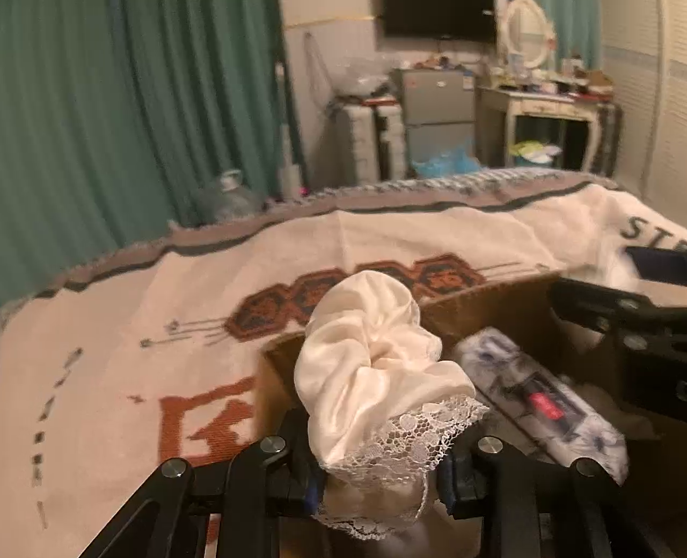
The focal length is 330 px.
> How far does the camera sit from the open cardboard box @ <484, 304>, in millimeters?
172
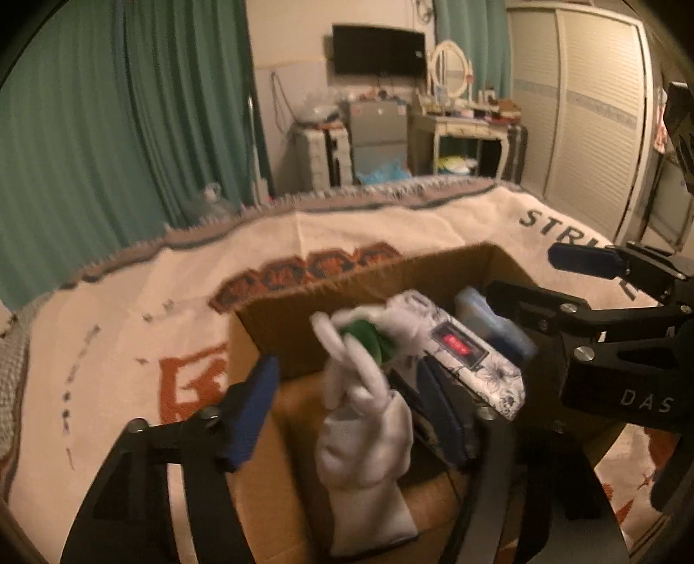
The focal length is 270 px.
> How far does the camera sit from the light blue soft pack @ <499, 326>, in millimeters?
164
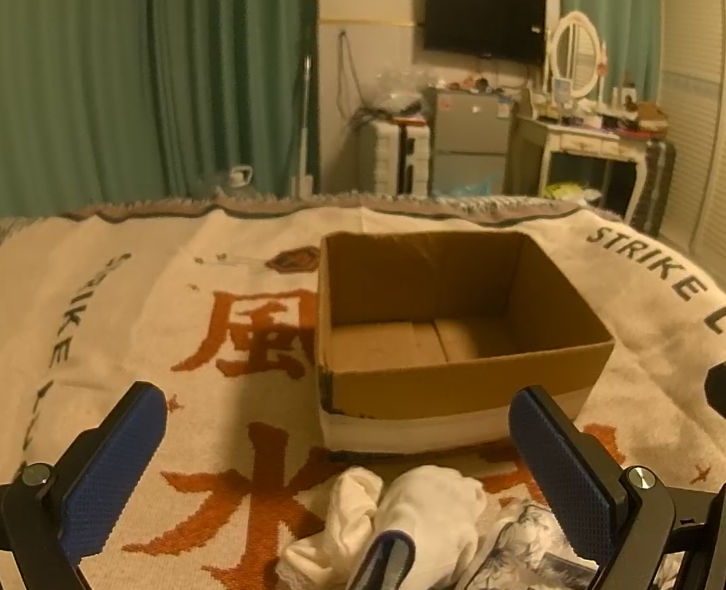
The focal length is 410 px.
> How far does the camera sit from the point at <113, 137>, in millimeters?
1444
